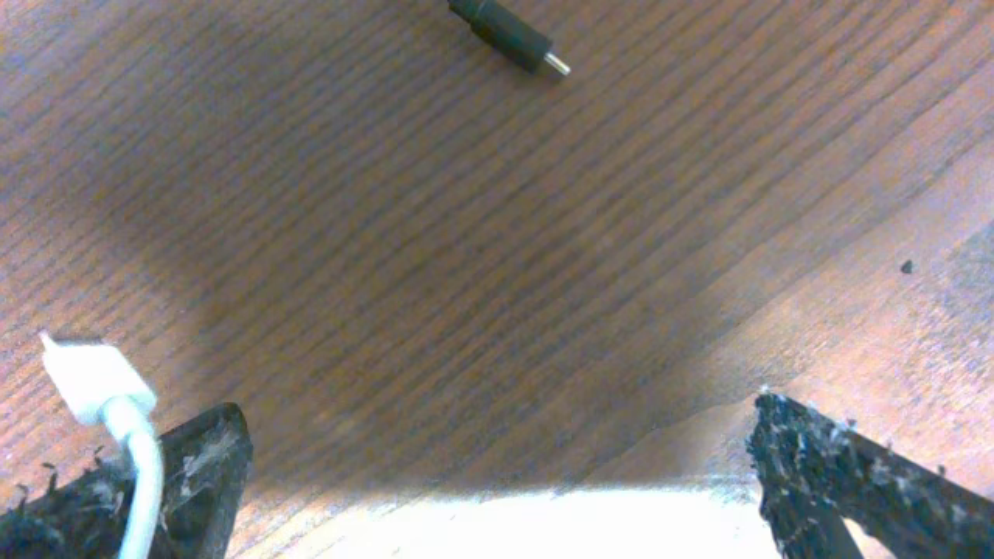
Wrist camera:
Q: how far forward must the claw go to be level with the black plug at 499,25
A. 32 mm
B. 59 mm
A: B
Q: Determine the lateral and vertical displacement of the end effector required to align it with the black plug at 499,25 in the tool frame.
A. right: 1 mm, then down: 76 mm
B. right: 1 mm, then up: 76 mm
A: B
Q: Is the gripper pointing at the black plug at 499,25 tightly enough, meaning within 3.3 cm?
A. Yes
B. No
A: B
